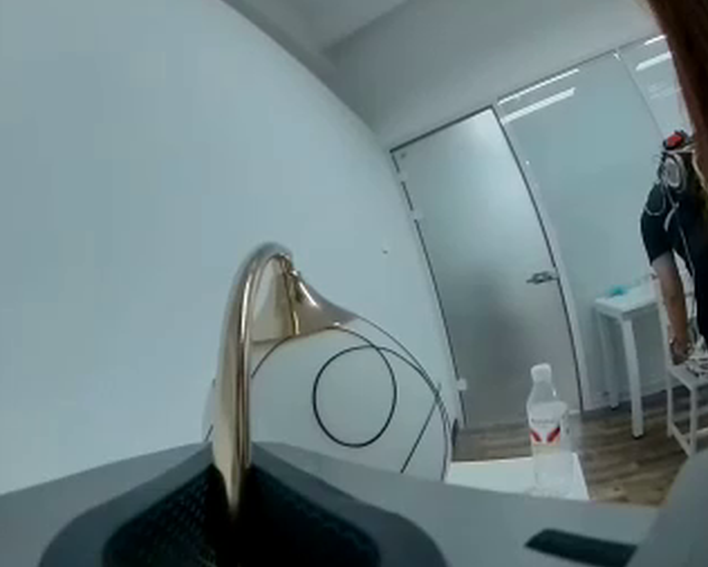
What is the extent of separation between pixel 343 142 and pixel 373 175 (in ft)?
1.312

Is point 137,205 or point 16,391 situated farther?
point 137,205

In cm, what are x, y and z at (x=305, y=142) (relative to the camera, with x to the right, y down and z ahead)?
(-17.6, -58.5, 133.5)

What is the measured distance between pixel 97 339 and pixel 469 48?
3.032m

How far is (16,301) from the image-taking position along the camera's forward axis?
0.301 metres

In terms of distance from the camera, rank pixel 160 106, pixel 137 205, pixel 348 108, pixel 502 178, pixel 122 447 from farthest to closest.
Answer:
pixel 502 178 → pixel 348 108 → pixel 160 106 → pixel 137 205 → pixel 122 447

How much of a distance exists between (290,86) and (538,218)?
201.0 centimetres

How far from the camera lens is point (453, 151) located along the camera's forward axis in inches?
103.76

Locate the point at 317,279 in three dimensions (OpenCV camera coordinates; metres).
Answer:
(-0.117, -0.014, 1.106)

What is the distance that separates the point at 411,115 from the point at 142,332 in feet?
8.771

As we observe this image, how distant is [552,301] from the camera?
8.232ft

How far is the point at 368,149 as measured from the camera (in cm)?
228.3

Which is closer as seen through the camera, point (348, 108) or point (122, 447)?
point (122, 447)

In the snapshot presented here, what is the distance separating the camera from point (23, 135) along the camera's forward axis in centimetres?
33.2

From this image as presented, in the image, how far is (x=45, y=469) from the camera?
29.1 cm

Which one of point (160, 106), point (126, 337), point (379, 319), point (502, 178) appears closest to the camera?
point (126, 337)

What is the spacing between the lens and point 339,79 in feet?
8.918

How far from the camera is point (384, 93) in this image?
2.635 m

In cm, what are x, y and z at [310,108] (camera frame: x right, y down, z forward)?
(-17.2, -84.1, 151.9)

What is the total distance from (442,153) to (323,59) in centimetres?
120.9

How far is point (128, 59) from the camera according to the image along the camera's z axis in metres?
0.568

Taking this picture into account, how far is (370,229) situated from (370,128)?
1.374 meters

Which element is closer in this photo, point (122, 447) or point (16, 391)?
point (16, 391)
